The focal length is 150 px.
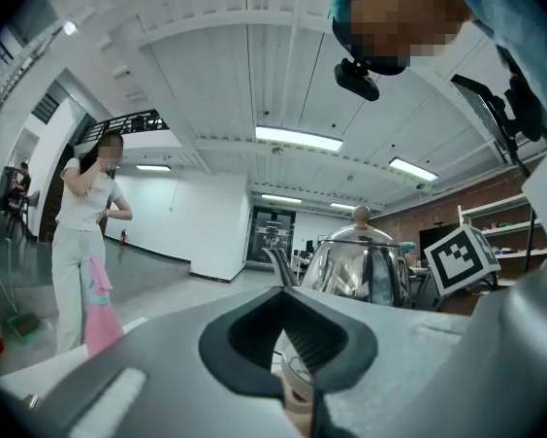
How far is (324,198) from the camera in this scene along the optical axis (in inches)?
184.15

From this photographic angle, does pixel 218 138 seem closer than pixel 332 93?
No

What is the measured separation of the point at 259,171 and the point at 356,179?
257.2cm

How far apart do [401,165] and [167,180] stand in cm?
553.8

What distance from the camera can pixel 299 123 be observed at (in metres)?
2.043

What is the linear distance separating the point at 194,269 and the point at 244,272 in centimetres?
173.4

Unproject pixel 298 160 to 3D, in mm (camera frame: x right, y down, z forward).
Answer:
(545, -1300, 3104)

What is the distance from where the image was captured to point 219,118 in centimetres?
211.3

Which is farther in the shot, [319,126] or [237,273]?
[237,273]

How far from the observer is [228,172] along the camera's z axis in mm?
3863

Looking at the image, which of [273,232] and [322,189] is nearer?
[322,189]

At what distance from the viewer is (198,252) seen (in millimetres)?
3461

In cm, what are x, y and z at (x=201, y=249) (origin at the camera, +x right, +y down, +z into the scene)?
(-181.5, 76.0, 348.3)

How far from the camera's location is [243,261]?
16.180 feet

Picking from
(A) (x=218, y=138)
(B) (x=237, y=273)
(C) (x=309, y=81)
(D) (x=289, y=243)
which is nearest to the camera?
(C) (x=309, y=81)

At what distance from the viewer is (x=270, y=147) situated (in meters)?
2.646

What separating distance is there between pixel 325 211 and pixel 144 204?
5906 mm

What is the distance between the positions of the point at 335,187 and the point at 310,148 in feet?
6.543

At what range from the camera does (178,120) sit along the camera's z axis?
197.4 centimetres

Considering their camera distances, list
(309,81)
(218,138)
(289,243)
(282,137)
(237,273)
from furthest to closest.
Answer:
1. (289,243)
2. (237,273)
3. (218,138)
4. (282,137)
5. (309,81)

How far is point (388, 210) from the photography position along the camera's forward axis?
4.188 metres

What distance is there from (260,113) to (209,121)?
0.971 m

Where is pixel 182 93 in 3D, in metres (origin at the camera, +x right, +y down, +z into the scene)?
(-1.366, -1.833, 1.579)
